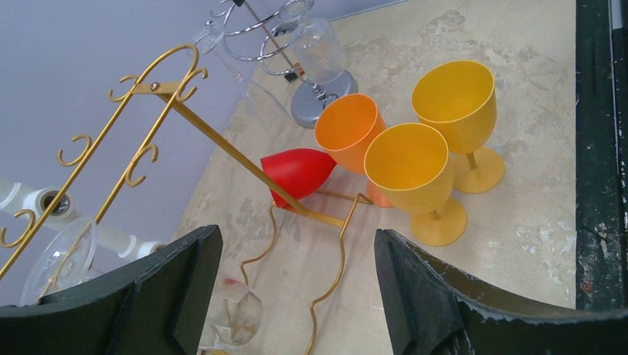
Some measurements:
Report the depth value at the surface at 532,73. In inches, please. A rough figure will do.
19 inches
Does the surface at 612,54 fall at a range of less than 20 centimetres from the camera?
no
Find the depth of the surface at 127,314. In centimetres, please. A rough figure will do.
7 centimetres
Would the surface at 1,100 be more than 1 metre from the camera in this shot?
no
